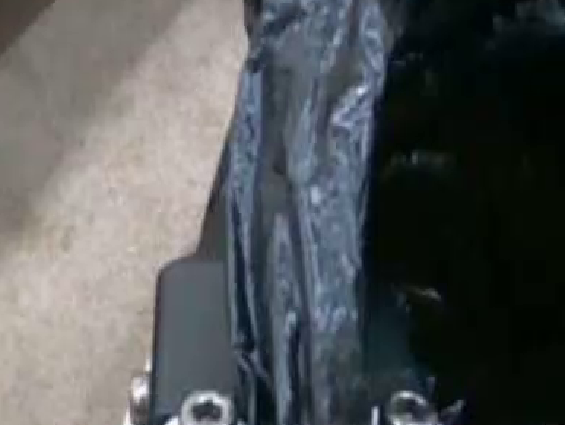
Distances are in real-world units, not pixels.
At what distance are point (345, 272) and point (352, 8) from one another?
0.030 metres

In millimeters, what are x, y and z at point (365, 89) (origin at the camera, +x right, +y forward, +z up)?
(11, 104, 13)

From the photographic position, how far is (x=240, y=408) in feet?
0.307

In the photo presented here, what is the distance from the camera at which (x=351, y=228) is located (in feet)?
0.319

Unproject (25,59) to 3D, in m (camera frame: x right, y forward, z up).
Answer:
(-0.310, 0.834, 0.139)

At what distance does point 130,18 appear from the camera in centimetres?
91.4

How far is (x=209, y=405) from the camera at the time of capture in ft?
0.299

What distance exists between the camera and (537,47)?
206 mm

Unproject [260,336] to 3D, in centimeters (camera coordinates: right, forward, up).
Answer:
(-0.3, 9.5, -1.2)

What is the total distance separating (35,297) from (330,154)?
0.578 metres

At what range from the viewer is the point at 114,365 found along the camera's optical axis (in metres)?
0.595

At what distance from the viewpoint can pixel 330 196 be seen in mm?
97

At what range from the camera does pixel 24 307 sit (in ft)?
2.022

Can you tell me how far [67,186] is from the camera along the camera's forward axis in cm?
71.6
